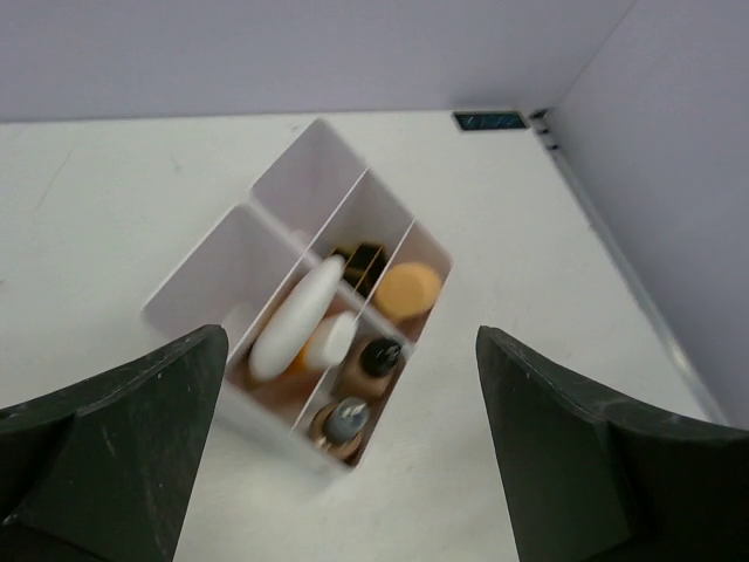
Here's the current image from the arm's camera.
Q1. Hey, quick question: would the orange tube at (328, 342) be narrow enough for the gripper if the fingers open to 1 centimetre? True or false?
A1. False.

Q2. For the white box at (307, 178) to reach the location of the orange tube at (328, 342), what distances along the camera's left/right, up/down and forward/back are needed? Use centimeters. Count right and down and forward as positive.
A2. 2.2, 11.3, -7.3

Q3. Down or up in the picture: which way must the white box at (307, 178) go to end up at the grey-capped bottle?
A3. down

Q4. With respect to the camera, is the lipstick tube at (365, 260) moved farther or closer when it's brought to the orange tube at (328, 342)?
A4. closer

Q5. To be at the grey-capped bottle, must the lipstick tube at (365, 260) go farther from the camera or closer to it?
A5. closer

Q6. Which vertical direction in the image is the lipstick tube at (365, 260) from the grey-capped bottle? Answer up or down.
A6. up

